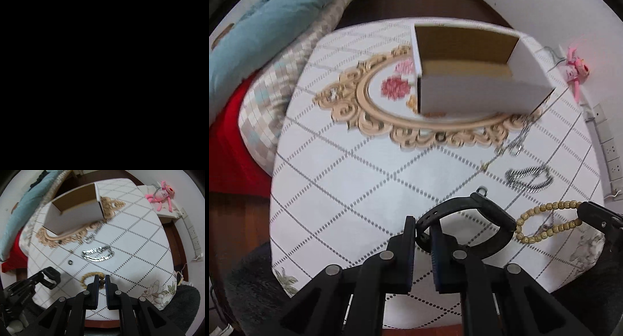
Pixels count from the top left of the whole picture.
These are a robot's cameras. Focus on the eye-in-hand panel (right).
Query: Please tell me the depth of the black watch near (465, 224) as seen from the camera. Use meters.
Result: 0.184 m
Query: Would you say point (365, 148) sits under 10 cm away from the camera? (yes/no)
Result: no
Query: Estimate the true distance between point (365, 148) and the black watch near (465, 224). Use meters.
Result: 0.149 m
